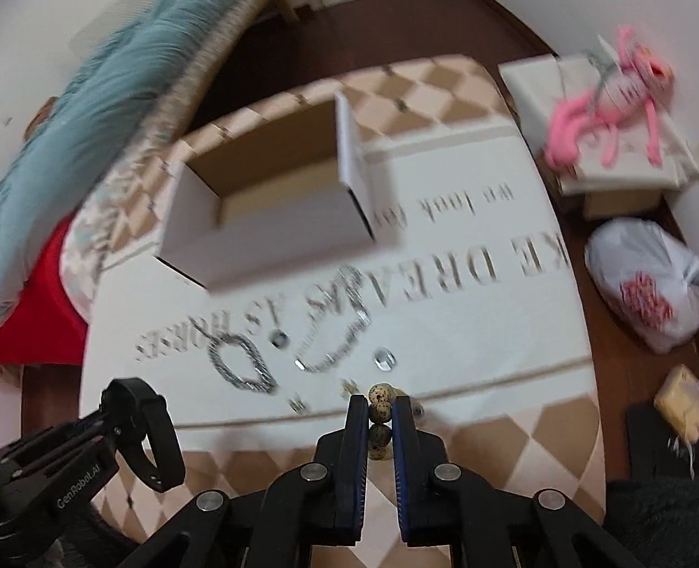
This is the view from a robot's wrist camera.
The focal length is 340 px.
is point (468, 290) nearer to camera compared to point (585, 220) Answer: Yes.
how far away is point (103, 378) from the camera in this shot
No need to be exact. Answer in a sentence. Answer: The photo places point (103, 378) at a depth of 33 cm.
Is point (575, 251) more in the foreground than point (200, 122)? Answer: Yes.
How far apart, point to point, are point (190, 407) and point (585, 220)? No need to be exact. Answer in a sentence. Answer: The Euclidean distance from point (190, 407) to point (585, 220) measures 85 cm.
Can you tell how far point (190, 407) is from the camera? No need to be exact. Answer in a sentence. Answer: The camera sees point (190, 407) at a depth of 27 cm.
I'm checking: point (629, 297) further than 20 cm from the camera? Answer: Yes.
